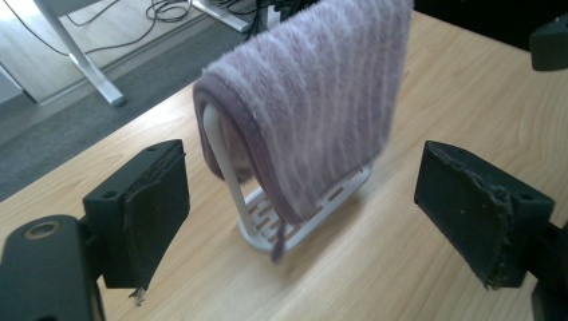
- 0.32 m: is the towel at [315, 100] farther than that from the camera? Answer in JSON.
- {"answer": false}
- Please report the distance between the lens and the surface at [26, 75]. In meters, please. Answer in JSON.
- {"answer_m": 1.415}
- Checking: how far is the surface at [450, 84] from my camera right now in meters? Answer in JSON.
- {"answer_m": 0.396}
